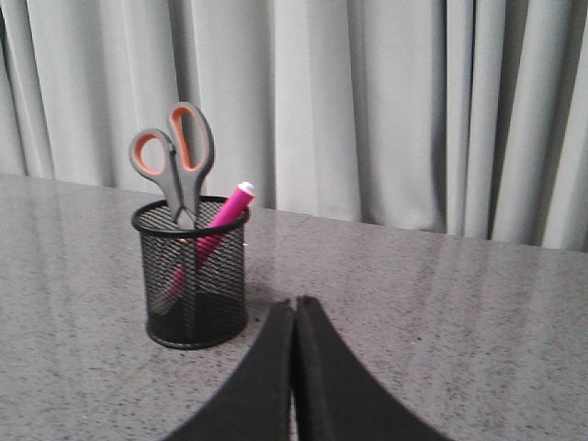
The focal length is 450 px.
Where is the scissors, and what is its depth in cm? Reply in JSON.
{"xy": [180, 178], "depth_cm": 37.1}
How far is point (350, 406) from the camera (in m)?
0.07
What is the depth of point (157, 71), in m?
0.66
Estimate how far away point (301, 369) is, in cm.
8.5
